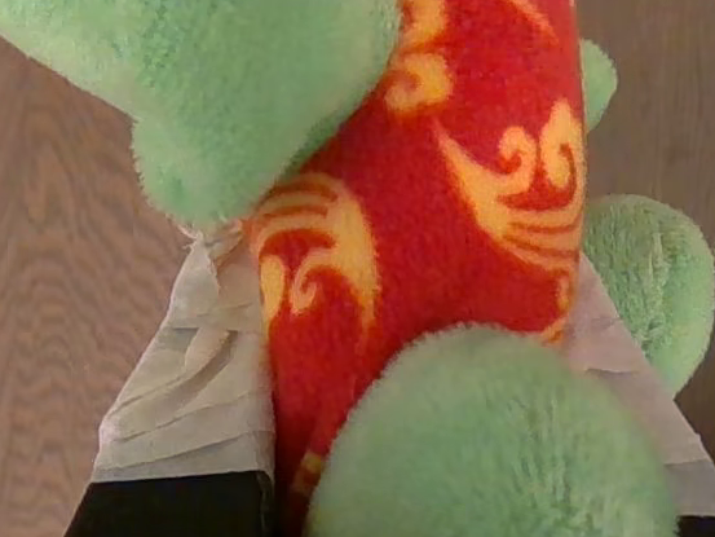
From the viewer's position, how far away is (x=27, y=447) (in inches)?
25.85

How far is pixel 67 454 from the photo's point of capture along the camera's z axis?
65.8 cm

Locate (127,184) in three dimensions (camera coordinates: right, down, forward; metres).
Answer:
(-0.182, -0.066, 0.646)

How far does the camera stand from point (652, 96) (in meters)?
0.654

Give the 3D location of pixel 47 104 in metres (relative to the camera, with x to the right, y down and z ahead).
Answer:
(-0.245, -0.130, 0.640)

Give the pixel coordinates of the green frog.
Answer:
(301,17)

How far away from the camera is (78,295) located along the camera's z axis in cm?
65.0

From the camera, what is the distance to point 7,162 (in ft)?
2.106

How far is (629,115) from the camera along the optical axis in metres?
0.653

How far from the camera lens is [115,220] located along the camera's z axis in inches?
25.47

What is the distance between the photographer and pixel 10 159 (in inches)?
25.27
